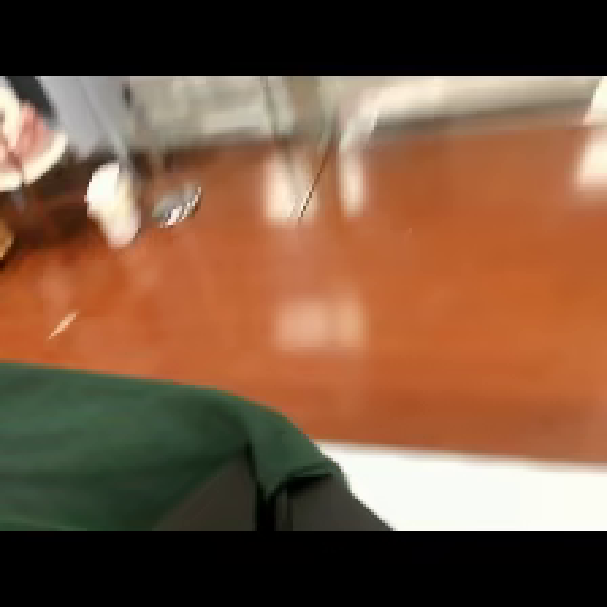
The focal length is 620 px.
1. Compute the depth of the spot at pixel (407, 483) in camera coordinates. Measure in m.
Maybe 0.758 m.
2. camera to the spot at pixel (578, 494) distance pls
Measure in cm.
Depth: 70.1 cm.
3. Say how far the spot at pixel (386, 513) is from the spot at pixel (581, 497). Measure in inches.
Estimated: 8.5 in.
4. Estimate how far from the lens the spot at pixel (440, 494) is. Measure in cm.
Around 73.5 cm.
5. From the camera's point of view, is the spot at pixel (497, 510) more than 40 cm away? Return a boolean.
true
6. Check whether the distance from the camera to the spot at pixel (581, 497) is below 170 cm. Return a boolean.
true
